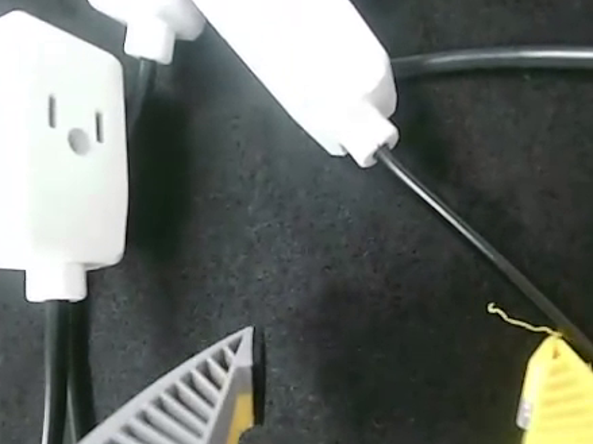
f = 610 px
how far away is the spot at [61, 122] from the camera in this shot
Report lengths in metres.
0.125
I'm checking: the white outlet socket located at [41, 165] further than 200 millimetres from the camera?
no
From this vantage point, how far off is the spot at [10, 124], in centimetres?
11.9
